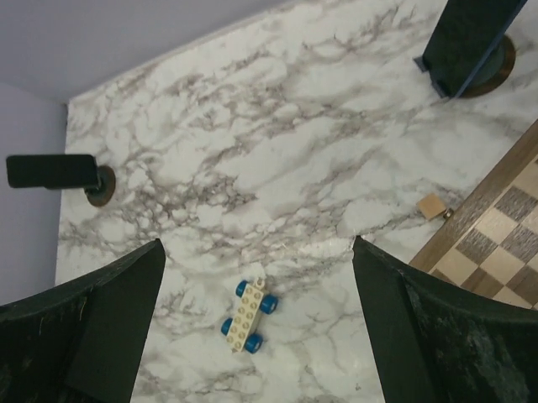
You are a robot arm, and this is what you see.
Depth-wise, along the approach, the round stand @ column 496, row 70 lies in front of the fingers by 29.3 centimetres.
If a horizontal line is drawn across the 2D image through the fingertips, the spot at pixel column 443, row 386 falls below it.
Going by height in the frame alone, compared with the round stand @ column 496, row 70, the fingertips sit lower.
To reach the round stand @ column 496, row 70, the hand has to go right.
